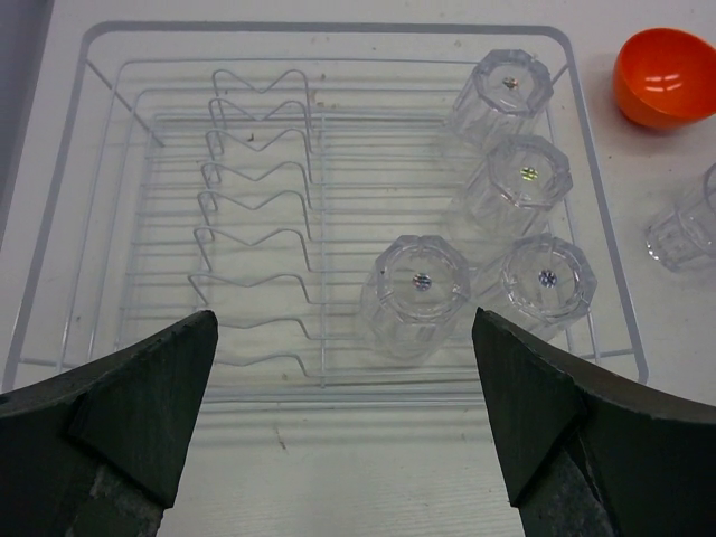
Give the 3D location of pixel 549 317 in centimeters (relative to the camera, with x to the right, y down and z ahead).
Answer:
(12.2, 3.0, 28.7)

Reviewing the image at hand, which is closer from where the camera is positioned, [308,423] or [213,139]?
[308,423]

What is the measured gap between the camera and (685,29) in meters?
0.520

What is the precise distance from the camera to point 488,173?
12.70 inches

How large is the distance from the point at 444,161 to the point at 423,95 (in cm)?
8.6

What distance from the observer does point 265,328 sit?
15.27 inches

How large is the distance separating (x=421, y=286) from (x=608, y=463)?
21.5 centimetres

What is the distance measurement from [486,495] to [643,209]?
319 millimetres

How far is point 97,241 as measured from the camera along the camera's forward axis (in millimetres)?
409

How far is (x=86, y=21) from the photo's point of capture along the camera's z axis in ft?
1.622

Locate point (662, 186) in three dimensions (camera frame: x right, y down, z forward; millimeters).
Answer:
(310, -89, 449)

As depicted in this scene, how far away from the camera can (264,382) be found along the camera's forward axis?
37.3 centimetres

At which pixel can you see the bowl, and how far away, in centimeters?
(667, 75), 46.0 centimeters

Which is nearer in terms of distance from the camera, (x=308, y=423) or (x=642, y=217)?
(x=308, y=423)

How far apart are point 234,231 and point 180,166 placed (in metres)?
0.093

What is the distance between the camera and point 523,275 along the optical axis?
0.293 m

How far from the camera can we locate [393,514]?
0.344 m

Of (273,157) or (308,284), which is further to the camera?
(273,157)

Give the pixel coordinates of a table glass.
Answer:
(685, 229)
